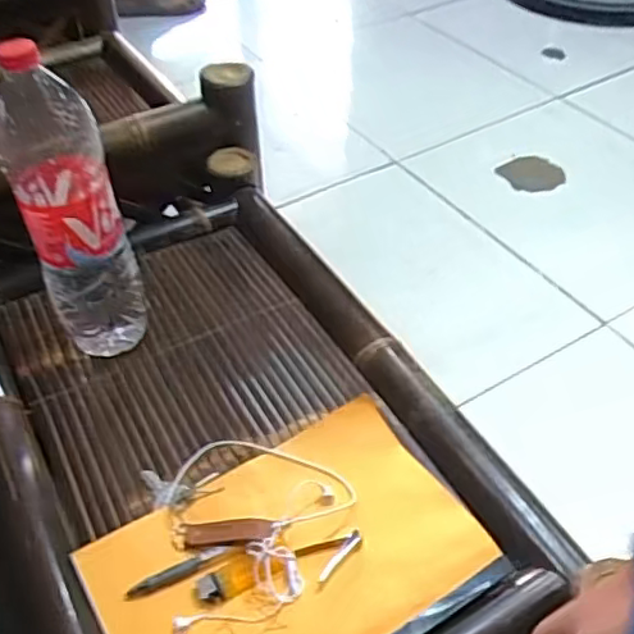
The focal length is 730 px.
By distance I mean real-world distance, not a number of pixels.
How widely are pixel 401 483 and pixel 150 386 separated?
26.5 centimetres

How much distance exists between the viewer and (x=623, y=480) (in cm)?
125.3

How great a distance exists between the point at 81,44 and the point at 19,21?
100 millimetres

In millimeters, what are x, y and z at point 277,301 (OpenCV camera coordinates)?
(-44, -17, 808)

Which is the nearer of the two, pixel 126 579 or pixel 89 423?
pixel 126 579

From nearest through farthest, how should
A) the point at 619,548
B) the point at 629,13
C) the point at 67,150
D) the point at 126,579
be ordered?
the point at 126,579
the point at 67,150
the point at 619,548
the point at 629,13

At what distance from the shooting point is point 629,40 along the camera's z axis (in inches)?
79.76

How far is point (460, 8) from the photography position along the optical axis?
6.916 ft

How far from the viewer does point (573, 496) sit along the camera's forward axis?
4.078 ft

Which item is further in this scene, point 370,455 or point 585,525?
point 585,525

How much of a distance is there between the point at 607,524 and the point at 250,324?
0.80 metres

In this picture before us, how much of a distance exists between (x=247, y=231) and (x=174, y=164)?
0.13 metres

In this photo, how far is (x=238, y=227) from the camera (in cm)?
91.9

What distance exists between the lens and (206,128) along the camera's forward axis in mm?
919

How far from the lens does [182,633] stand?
0.55 metres

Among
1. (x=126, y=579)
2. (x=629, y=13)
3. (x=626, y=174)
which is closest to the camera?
(x=126, y=579)

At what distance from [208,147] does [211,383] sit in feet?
1.13

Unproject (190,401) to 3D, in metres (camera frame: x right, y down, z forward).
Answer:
(-0.124, 0.083, 0.713)

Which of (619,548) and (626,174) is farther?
(626,174)

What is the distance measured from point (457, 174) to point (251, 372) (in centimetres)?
104.6

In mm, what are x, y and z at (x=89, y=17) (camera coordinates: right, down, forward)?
(-365, -479, 1168)

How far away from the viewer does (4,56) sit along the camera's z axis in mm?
560

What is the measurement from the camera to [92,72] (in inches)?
47.02
